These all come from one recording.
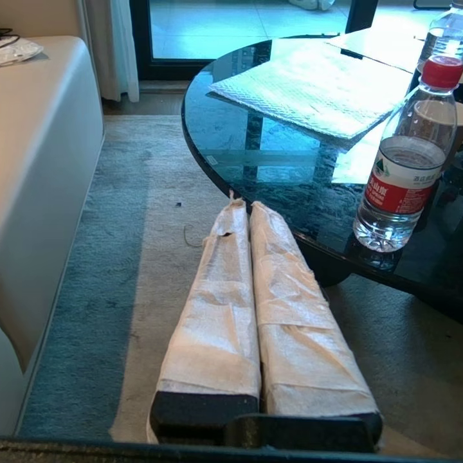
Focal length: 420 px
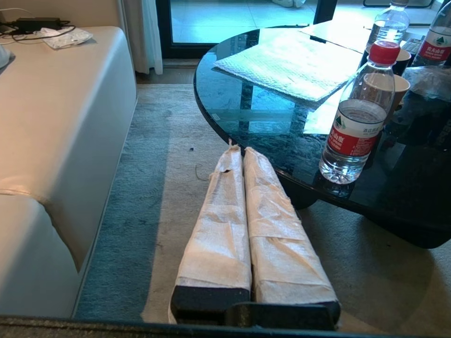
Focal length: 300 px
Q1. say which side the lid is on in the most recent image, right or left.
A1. Right

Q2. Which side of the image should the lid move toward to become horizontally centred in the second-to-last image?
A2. Left

